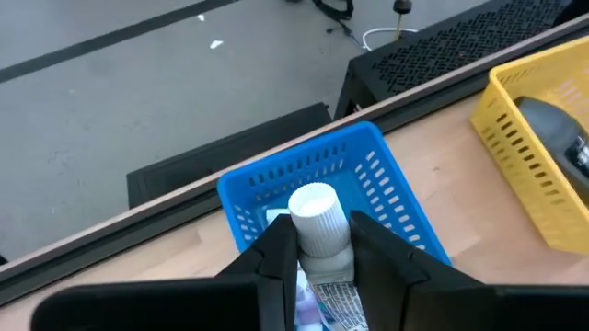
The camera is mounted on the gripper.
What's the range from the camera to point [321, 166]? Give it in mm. 226
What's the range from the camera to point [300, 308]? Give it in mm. 196
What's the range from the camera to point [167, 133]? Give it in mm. 1176
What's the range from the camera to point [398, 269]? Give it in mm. 67
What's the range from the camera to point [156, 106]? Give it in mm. 1216
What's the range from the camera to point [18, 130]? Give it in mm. 1178
